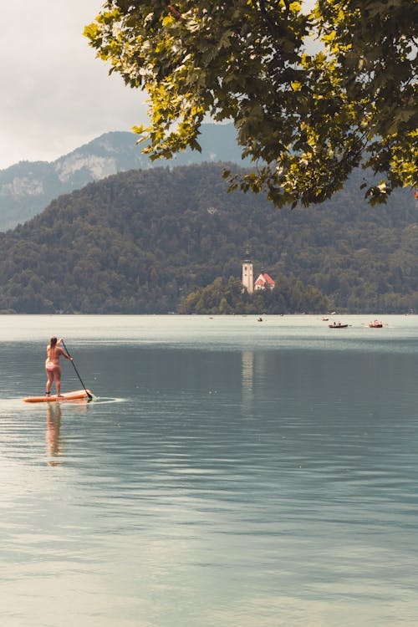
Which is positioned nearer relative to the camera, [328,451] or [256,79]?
[256,79]

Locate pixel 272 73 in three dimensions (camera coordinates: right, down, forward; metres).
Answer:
(0.94, -3.51, 14.94)

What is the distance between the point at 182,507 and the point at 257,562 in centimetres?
512

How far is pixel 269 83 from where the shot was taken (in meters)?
14.4

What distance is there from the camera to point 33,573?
1596cm

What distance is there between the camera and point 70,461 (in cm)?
2962

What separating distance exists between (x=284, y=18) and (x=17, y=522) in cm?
1089

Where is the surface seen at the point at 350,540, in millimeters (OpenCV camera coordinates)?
(2568, 4114, 18500)

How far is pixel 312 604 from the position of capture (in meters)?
14.4

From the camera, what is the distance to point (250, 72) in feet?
46.1

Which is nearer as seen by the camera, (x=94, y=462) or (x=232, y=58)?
(x=232, y=58)

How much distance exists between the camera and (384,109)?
45.6 ft

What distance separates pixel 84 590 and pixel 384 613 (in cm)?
433

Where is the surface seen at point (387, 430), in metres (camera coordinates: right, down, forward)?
(6.84, 4.47, 39.09)

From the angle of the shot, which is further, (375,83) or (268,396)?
(268,396)

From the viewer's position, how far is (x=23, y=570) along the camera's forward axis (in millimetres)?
16109

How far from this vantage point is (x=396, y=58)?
46.6ft

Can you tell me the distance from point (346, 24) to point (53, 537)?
10336mm

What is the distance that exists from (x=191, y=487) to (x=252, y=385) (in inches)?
1618

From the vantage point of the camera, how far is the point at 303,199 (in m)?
21.3

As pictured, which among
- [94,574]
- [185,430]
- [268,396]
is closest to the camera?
[94,574]

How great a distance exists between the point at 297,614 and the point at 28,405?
119 feet

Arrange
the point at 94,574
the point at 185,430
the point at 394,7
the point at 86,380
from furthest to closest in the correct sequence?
the point at 86,380
the point at 185,430
the point at 94,574
the point at 394,7
